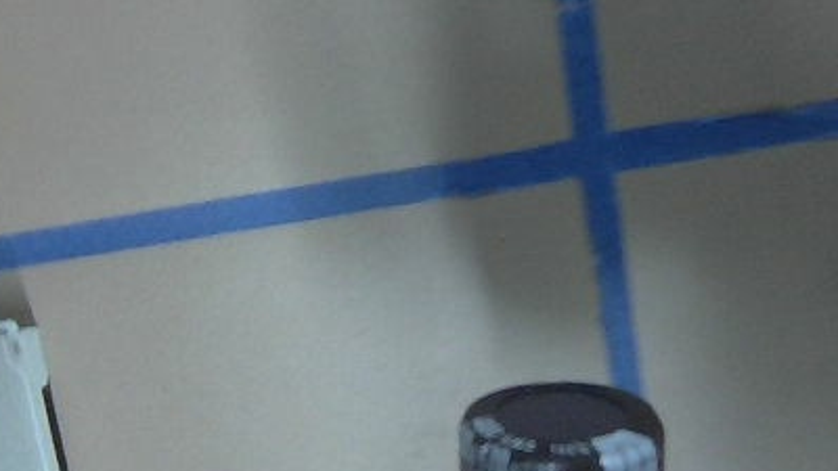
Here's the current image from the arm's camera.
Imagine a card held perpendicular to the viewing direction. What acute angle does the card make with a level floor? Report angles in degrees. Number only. 13
